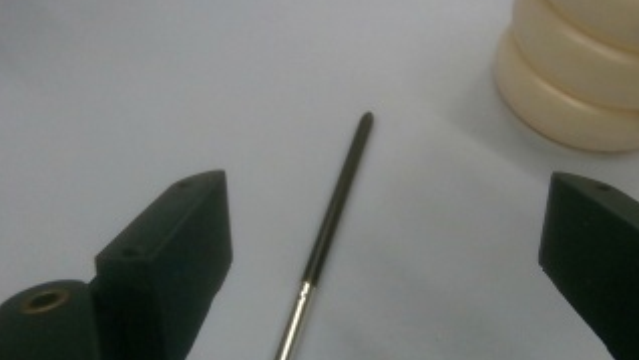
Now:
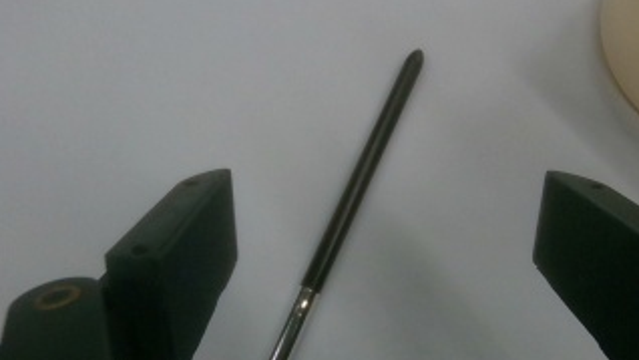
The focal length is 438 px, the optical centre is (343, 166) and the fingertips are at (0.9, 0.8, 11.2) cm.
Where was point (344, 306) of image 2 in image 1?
[337, 297]
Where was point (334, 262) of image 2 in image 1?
[325, 262]
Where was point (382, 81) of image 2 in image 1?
[345, 135]
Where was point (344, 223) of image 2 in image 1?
[329, 230]
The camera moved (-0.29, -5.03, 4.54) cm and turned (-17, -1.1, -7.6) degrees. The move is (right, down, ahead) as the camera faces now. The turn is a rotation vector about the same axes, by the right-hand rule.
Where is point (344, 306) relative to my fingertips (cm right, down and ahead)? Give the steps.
Match in image 1: (337, 297)
Lens distortion: small
Without the rotation = (337, 297) rotated by (17, 1.1, 7.6) degrees = (337, 162)
Shift in y = 162 - 306 = -144 px
Pixels from centre = 162 - 166 = -4 px
Depth = (focal length * move down - pixels from centre * move ahead) / shift = (438 * (-5.03) - (-4) * 4.54) / (-144) = (-2203.14 - (-18.16)) / (-144) = -2184.98 / (-144) = 15.2 cm
Right of the camera = (x - centre x) * depth / focal length = (344 - 343) * 15.2 / 438 = 0.0 cm
Down from the camera = (y - centre y) * depth / focal length = (306 - 166) * 15.2 / 438 = 4.9 cm
From the fingertips = (right, down, depth) - fingertips = (0.0, 4.9, 15.2) - (0.9, 0.8, 11.2) = (-0.9, 4.1, 4.0) cm
Between the fingers? no
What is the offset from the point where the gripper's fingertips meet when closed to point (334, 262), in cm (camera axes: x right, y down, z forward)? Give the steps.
Match in image 1: (325, 262)
Lens distortion: small
Without the rotation = (325, 262) rotated by (17, 1.1, 7.6) degrees = (330, 128)
Shift in y = 128 - 262 = -134 px
Pixels from centre = 128 - 166 = -38 px
Depth = (focal length * move down - pixels from centre * move ahead) / shift = (438 * (-5.03) - (-38) * 4.54) / (-134) = (-2203.14 - (-172.52)) / (-134) = -2030.62 / (-134) = 15.2 cm
Right of the camera = (x - centre x) * depth / focal length = (334 - 343) * 15.2 / 438 = -0.3 cm
Down from the camera = (y - centre y) * depth / focal length = (262 - 166) * 15.2 / 438 = 3.3 cm
From the fingertips = (right, down, depth) - fingertips = (-0.3, 3.3, 15.2) - (0.9, 0.8, 11.2) = (-1.2, 2.5, 4.0) cm
Between the fingers? no
